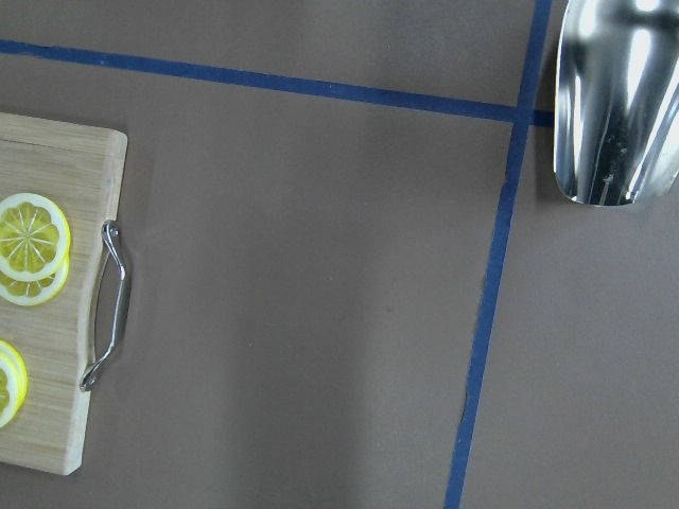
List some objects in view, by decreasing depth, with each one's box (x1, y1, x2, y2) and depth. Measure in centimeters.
- yellow lemon slice: [0, 339, 28, 405], 33.5 cm
- yellow lemon slice: [0, 257, 70, 306], 33.2 cm
- yellow lemon slice: [0, 353, 21, 428], 33.1 cm
- wooden tray: [0, 113, 127, 475], 32.8 cm
- yellow lemon slice: [0, 193, 70, 281], 32.6 cm
- shiny metal scoop: [554, 0, 679, 206], 29.3 cm

